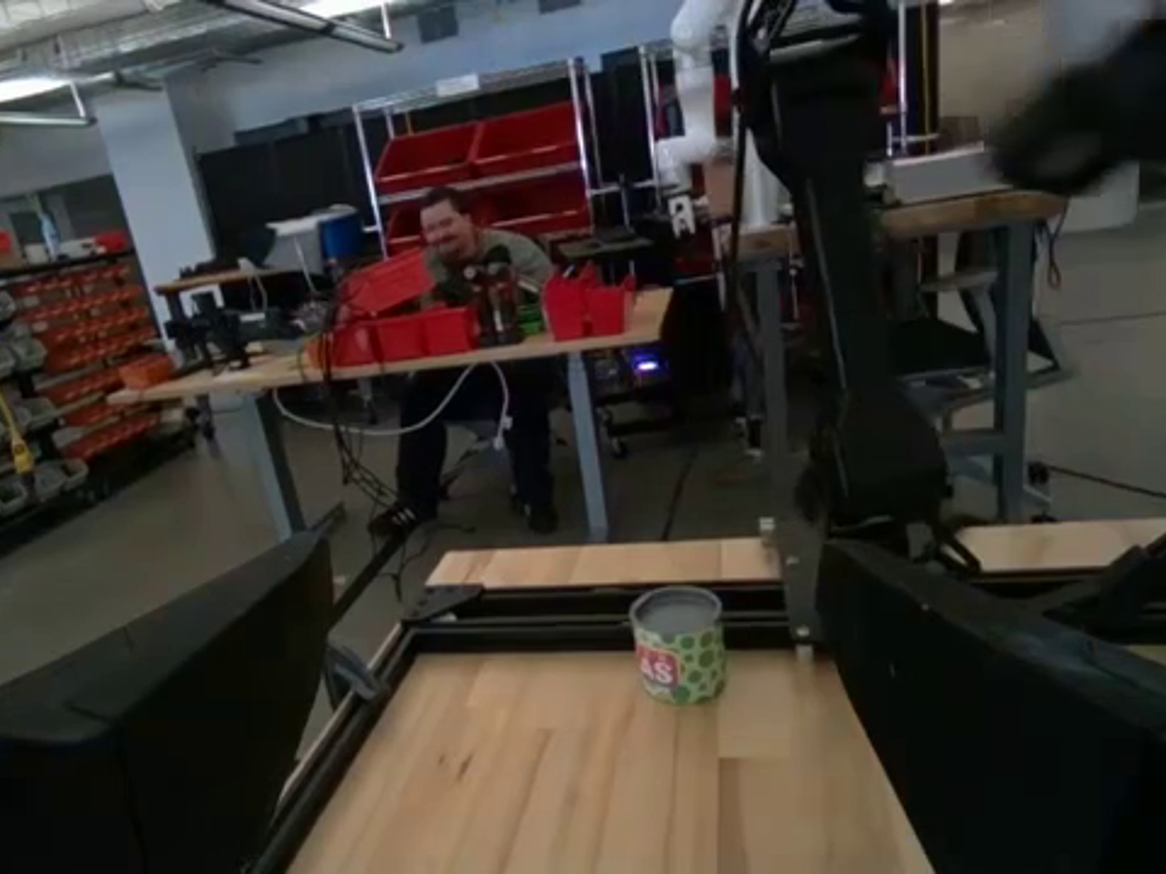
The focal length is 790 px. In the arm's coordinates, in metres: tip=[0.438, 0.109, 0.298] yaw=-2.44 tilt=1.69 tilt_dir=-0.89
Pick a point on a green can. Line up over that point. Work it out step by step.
Green can: pixel (678, 644)
Going straight down, the gripper lands: below the image
Gap right in the image ≈ 0.059 m
Gap up in the image ≈ 0.384 m
Image right, in the arm's axes = (cos(yaw), sin(yaw)) = (cos(-2.44), sin(-2.44)) = (-0.764, -0.645)
Image up, in the arm's axes = (-sin(yaw), cos(yaw)) = (0.645, -0.764)
Move = gap right × image right + gap up × image up = 0.059 × (-0.764, -0.645) + 0.384 × (0.645, -0.764) = (0.203, -0.331) m
Target = tip + move = (0.438, 0.109) + (0.203, -0.331) = (0.641, -0.222) m
Length of the move = √(0.203² + (-0.331)²) = 0.388 m
Already lined up (within 0.02 m)? 0.388 ≥ 0.02, so no
